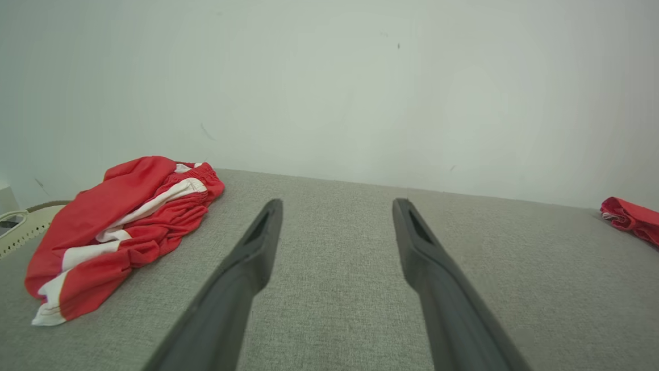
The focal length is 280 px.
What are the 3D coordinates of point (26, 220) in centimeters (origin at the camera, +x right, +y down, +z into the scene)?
(-70.2, 8.2, 61.3)

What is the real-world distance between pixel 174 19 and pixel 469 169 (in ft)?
2.256

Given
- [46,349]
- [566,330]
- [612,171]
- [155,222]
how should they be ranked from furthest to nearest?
[612,171] → [155,222] → [566,330] → [46,349]

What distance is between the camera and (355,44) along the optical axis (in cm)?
53.3

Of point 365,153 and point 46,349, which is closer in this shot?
point 46,349

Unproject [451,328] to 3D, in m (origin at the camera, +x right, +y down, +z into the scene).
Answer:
(0.027, 0.032, 0.062)

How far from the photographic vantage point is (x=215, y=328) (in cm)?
6.2

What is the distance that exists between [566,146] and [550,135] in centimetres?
5.2

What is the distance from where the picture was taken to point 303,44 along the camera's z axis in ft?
1.756

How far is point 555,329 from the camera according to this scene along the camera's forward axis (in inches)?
8.85

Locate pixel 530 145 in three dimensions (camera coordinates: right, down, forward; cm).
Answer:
(44.6, -8.8, 60.0)

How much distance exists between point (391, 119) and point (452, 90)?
13.4 cm

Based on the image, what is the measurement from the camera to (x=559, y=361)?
0.201 metres

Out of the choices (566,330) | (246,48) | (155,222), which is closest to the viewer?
(566,330)

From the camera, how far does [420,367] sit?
191mm

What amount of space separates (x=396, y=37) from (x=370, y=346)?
0.527 metres

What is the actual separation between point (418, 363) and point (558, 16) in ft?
2.180

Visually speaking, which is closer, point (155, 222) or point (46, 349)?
point (46, 349)

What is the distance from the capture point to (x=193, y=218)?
0.299 metres

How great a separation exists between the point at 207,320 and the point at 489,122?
65.9 cm

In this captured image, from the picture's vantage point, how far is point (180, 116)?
0.591 m

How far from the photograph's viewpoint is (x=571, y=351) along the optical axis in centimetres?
20.8

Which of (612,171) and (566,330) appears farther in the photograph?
(612,171)
